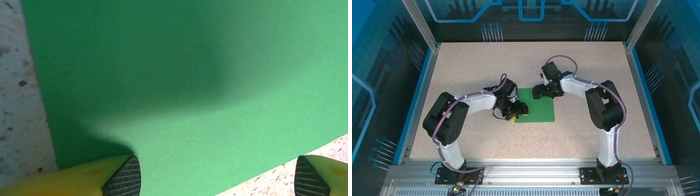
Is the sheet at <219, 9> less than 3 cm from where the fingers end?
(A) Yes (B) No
B
